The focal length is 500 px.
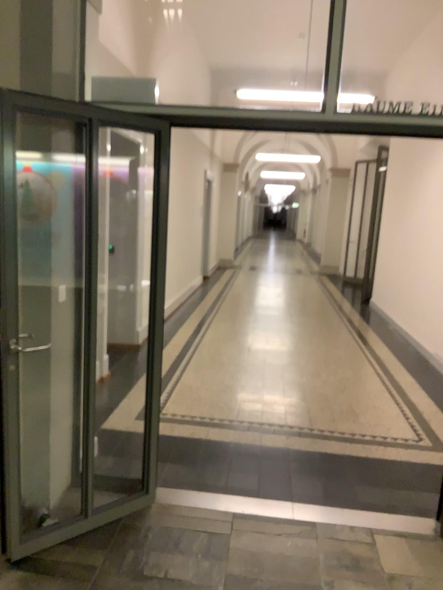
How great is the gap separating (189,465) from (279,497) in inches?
25.0

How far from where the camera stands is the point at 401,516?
280 centimetres

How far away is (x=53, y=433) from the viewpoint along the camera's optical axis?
267 centimetres

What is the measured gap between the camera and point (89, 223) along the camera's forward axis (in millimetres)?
2316

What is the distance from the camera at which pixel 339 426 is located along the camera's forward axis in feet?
13.0

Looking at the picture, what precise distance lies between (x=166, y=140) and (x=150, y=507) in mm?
1985

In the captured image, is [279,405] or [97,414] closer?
[97,414]

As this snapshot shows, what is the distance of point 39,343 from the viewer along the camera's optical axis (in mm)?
2492

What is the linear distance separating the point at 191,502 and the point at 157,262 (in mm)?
1382

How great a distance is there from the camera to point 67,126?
2.41 metres

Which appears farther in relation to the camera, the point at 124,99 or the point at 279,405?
the point at 279,405

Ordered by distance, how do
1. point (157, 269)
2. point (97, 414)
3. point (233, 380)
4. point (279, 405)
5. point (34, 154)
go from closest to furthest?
point (34, 154)
point (157, 269)
point (97, 414)
point (279, 405)
point (233, 380)

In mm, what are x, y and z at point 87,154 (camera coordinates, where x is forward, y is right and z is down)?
(2277, -610, -616)

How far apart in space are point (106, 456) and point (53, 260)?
142 cm

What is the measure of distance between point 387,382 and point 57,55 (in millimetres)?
4044

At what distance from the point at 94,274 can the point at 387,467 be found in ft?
7.76

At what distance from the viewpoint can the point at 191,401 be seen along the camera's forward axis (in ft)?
14.1

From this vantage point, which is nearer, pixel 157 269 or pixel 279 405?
pixel 157 269

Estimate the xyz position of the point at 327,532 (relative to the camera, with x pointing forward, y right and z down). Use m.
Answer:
(2.63, 0.57, 1.30)

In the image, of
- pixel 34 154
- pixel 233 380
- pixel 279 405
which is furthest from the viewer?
pixel 233 380

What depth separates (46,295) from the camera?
250cm

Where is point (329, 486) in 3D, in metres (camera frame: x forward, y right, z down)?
(3.08, 0.68, 1.23)

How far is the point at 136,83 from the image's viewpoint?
2.80 m
